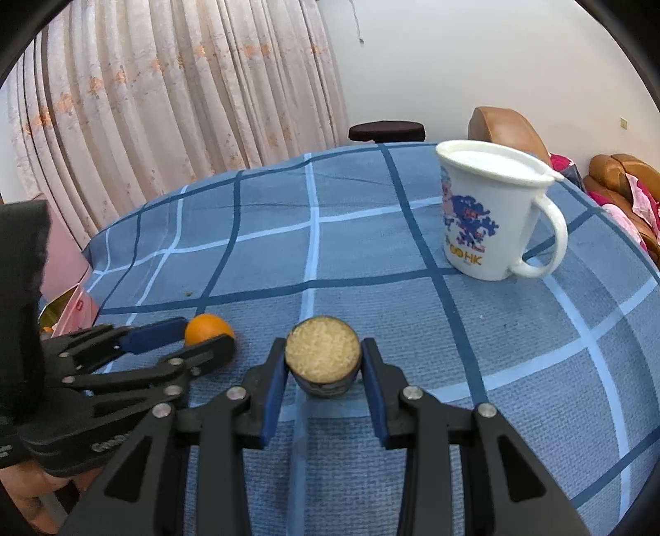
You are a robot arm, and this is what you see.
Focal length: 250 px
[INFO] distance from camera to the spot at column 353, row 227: 25.9 centimeters
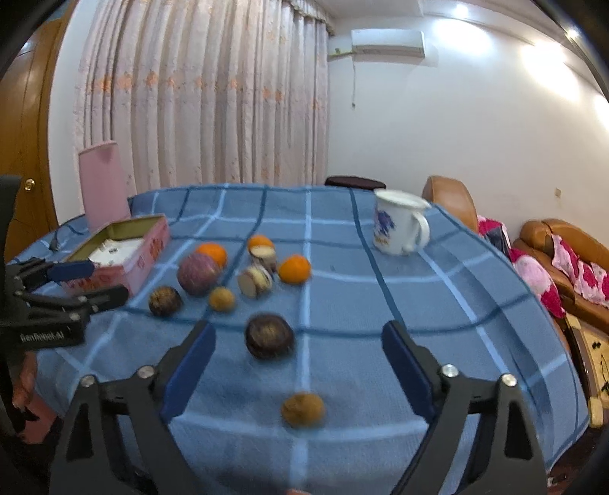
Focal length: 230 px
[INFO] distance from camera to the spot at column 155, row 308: 21.5 centimeters
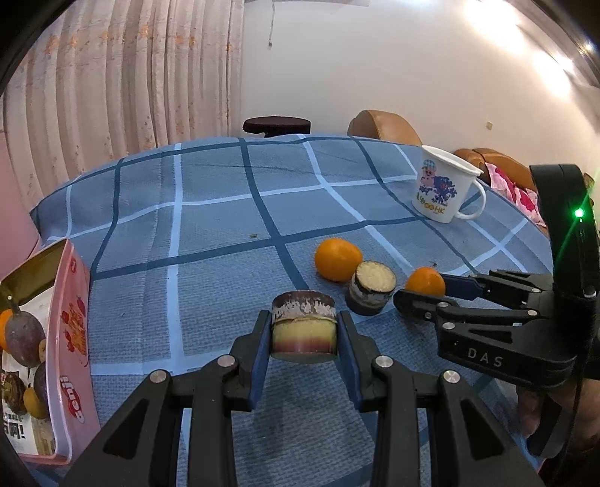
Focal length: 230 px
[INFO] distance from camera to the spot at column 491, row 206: 29.6 centimeters
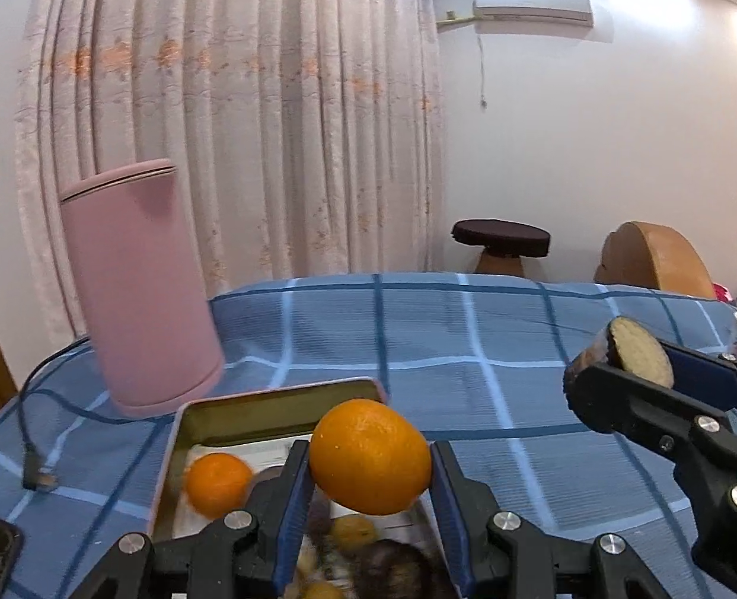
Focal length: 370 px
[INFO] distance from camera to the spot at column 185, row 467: 21.7 centimeters
